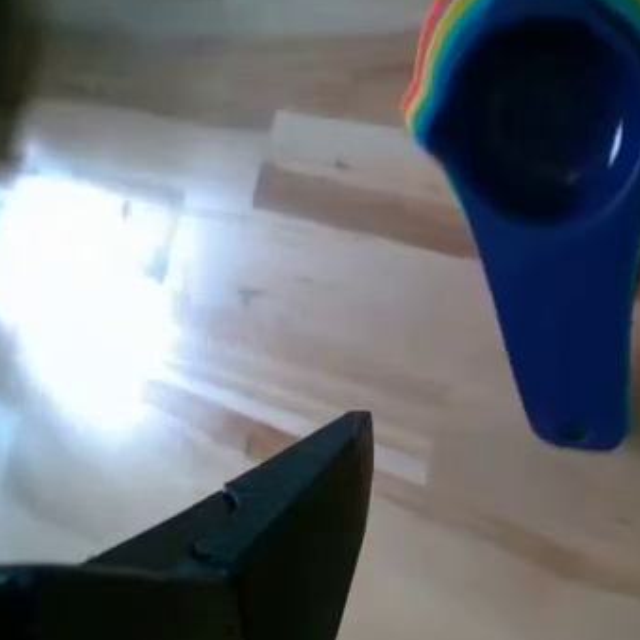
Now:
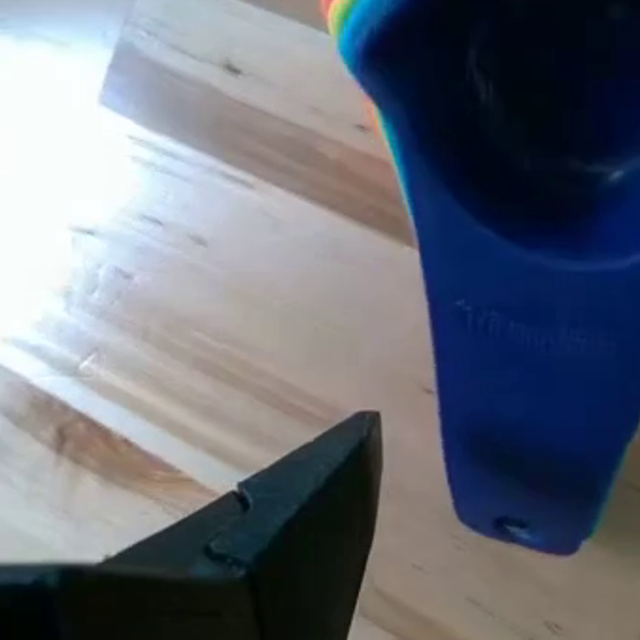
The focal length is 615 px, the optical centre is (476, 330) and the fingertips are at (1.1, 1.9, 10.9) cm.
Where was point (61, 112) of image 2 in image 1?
[228, 217]
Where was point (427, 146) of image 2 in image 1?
[472, 179]
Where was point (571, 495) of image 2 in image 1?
[600, 400]
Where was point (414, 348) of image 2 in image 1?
[486, 327]
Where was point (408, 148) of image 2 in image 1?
[461, 182]
